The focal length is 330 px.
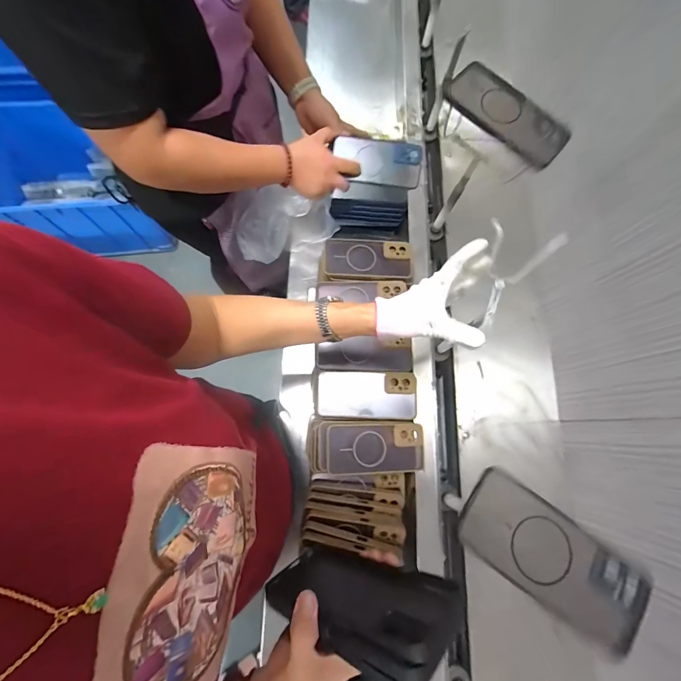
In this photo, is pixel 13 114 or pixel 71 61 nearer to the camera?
pixel 71 61

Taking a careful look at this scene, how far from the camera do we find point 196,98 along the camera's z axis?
50.0 centimetres

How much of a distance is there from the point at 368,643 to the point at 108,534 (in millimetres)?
192

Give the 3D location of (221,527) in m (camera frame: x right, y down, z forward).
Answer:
(-0.089, 0.140, 0.249)

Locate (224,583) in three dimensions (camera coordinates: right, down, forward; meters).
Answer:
(-0.086, 0.181, 0.248)

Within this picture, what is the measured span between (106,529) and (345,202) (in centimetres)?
64.8

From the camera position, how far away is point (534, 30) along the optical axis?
43.11 inches

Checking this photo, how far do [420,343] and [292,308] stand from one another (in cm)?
36.1

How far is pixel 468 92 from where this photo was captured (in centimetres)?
43.3

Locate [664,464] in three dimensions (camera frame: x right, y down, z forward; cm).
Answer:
(41.3, 15.8, 42.4)

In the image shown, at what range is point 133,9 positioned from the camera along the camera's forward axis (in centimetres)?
36.6

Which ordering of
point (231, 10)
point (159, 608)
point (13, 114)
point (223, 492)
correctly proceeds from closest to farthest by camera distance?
point (159, 608) → point (223, 492) → point (231, 10) → point (13, 114)

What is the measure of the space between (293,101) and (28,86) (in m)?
1.464

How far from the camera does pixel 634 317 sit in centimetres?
47.6

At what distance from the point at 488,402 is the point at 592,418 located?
0.154 metres

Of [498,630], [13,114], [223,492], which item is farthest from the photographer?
[13,114]

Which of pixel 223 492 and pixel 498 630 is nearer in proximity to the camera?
pixel 223 492

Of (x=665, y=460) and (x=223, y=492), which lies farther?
(x=665, y=460)

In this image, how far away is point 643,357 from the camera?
1.506 feet

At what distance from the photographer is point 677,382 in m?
0.412

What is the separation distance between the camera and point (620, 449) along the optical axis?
0.484 metres

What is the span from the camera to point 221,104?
54.0 centimetres

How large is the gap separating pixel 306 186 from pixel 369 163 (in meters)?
0.129
